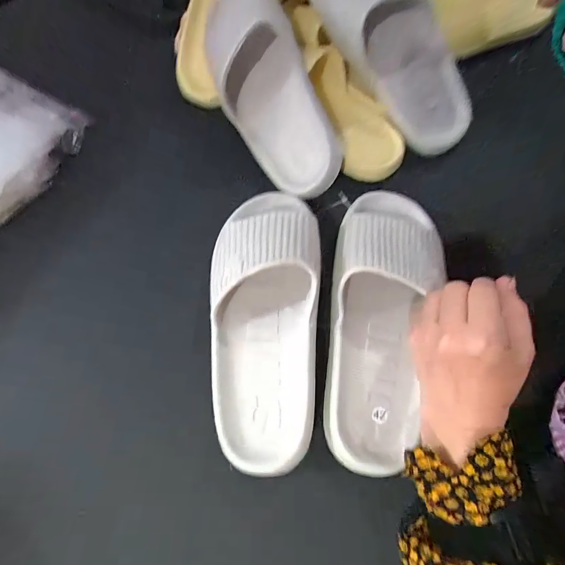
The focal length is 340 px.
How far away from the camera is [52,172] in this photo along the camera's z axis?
40.5 cm

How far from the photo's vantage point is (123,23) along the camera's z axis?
0.559m

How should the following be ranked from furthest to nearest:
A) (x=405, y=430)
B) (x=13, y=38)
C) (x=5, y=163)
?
1. (x=13, y=38)
2. (x=5, y=163)
3. (x=405, y=430)

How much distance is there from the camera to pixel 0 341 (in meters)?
0.416

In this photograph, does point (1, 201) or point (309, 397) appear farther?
point (1, 201)

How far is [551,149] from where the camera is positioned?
1.218 ft

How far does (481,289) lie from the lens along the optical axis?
0.822 ft

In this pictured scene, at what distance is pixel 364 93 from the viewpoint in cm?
43.0

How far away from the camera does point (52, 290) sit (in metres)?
0.446

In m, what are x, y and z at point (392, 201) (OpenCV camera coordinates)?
(0.119, -0.088, 0.362)

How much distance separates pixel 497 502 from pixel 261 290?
24.7cm

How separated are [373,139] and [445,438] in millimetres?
322

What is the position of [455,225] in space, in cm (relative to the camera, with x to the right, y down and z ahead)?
(21.3, -7.1, 41.4)

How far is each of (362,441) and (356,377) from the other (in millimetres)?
53

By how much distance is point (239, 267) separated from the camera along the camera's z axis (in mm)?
297

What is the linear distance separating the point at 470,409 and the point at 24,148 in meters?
0.549

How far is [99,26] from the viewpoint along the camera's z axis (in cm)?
58.5

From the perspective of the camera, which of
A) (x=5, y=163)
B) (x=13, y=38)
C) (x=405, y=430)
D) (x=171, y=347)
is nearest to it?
(x=405, y=430)

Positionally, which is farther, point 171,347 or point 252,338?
point 171,347

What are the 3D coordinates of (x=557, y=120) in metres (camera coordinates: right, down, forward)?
(0.298, -0.176, 0.364)

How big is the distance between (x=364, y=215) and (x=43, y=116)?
0.411 meters

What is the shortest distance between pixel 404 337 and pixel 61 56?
0.849m

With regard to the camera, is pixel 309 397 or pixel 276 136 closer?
pixel 309 397
